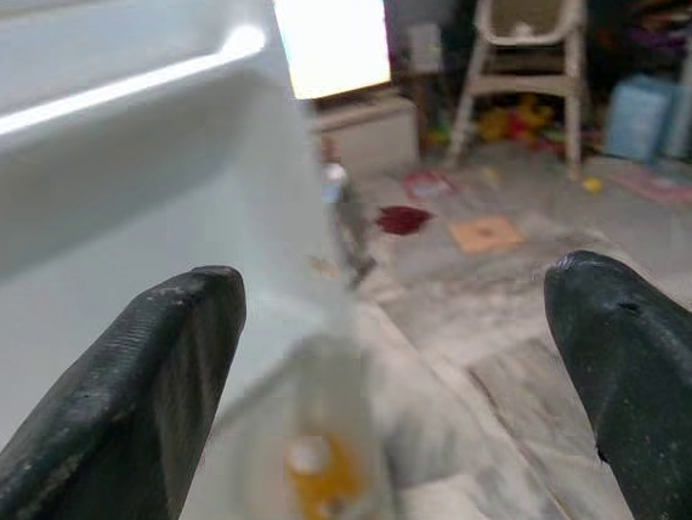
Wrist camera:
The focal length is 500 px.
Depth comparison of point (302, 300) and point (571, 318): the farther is point (302, 300).
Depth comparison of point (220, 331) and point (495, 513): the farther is point (495, 513).
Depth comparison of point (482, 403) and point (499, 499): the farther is point (482, 403).
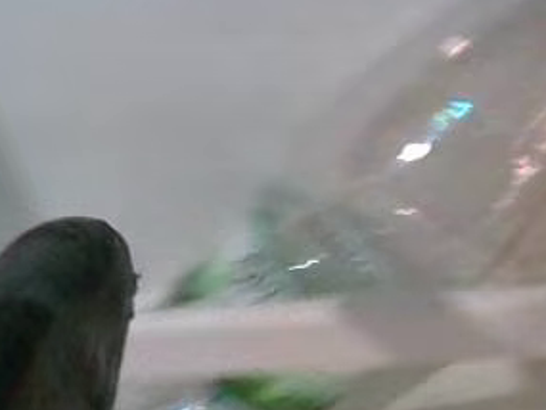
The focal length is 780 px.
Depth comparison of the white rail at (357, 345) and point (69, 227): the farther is the white rail at (357, 345).
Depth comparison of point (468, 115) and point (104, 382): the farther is point (468, 115).
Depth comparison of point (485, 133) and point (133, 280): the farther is point (485, 133).
